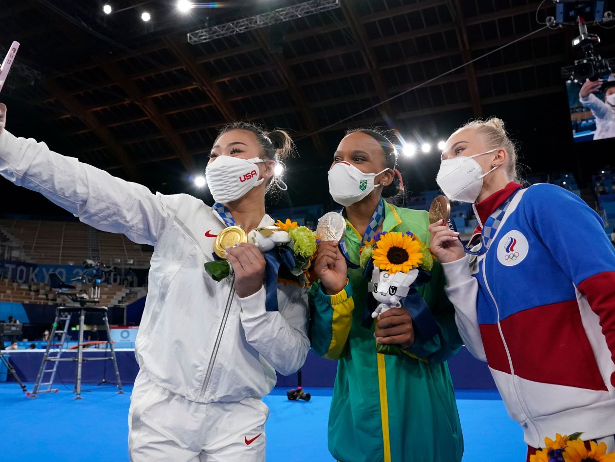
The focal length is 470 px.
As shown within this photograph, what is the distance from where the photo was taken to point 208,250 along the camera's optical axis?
1.87 metres

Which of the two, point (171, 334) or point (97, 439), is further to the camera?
point (97, 439)

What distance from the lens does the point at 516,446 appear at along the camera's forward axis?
12.8ft

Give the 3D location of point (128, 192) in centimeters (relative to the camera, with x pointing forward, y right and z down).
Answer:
(179, -67, -15)

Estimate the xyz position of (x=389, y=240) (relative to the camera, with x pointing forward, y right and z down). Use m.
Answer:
(1.73, 0.31, 0.04)

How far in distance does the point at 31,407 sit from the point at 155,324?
6.01 m

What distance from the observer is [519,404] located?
4.84 feet

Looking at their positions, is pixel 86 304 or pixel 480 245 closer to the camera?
pixel 480 245

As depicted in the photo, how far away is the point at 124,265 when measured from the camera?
25.6 meters

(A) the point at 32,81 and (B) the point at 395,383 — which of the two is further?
(A) the point at 32,81

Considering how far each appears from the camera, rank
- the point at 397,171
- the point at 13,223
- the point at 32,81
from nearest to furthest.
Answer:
the point at 397,171
the point at 32,81
the point at 13,223

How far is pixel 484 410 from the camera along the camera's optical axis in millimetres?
5382

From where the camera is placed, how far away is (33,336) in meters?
18.8

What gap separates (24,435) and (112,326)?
44.9 feet

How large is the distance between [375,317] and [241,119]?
66.3 ft

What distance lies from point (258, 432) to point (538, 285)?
3.69 feet

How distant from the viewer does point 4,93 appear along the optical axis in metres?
19.6

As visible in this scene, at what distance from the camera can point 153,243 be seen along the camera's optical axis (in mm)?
1932

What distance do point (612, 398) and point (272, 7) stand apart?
16265mm

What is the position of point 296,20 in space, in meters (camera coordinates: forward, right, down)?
(17.88, -0.40, -7.96)

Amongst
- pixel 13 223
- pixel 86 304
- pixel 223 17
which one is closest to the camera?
pixel 86 304

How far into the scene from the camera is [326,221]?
2.09 metres

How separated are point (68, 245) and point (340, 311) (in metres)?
28.4
